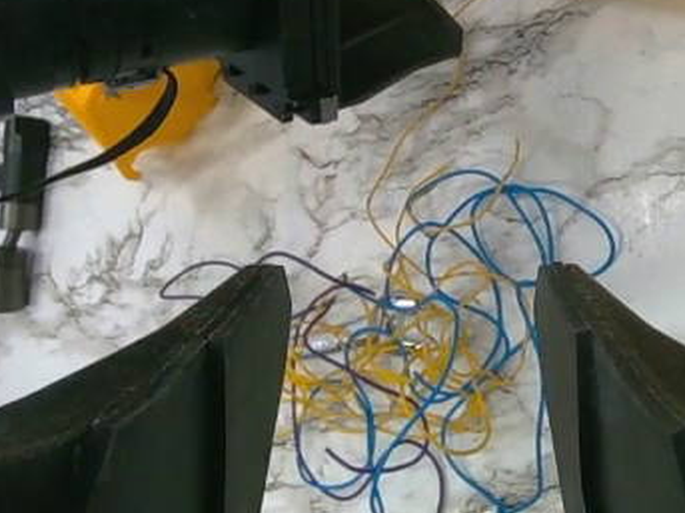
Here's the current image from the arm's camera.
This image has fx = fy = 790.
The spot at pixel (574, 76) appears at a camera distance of thirty-one centimetres.
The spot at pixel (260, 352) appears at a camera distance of thirteen centimetres.
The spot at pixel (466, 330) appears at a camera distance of thirty-four centimetres.
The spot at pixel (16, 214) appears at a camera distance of fifty-three centimetres.
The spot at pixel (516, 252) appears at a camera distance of thirty-three centimetres.
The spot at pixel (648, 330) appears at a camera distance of ten centimetres.
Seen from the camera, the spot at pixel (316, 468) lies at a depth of forty centimetres.
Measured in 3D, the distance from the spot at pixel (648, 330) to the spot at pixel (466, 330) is twenty-four centimetres.
